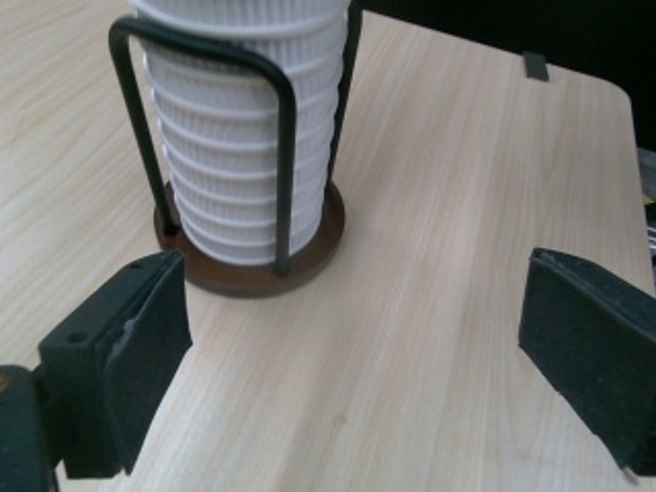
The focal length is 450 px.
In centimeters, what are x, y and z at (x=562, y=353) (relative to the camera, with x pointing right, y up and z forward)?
(4.6, -2.1, 8.9)

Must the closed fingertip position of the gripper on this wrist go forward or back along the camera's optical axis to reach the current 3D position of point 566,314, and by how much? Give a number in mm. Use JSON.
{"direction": "back", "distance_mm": 27}

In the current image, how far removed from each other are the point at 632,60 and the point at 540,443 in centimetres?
122.8

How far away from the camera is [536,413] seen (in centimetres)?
21.3

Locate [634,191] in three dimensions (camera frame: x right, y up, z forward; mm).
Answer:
(220, 39, 326)

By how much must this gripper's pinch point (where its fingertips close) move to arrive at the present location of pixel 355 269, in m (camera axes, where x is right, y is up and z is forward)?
(0.010, -0.006, 0.137)

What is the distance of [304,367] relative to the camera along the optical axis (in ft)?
0.691

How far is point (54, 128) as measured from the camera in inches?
11.39

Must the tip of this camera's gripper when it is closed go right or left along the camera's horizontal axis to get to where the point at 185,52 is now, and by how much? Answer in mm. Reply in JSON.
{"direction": "left", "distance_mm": 49}

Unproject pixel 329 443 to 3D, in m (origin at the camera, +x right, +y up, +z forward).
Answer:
(0.000, -0.085, 0.191)

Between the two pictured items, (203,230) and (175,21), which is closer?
(175,21)

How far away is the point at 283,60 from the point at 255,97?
0.016 m

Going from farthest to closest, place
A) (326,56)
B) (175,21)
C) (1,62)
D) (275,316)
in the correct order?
(1,62) > (275,316) > (326,56) > (175,21)

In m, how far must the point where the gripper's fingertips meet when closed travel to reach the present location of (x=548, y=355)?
0.048

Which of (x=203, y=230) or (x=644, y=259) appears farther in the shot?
(x=644, y=259)

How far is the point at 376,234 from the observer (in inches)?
10.59

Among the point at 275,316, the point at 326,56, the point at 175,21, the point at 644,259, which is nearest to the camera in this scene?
the point at 175,21

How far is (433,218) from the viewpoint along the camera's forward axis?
11.17 inches

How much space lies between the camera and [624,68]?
112.1cm

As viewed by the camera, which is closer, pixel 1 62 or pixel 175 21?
pixel 175 21

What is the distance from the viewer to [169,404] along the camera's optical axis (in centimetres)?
19.1

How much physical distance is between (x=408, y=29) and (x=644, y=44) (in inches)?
37.45

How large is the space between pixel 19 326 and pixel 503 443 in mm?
230

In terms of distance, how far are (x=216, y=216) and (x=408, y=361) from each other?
0.382 ft

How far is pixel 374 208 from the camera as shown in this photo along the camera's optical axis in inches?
11.14

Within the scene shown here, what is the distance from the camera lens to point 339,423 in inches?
7.77

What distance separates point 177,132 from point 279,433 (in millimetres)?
132
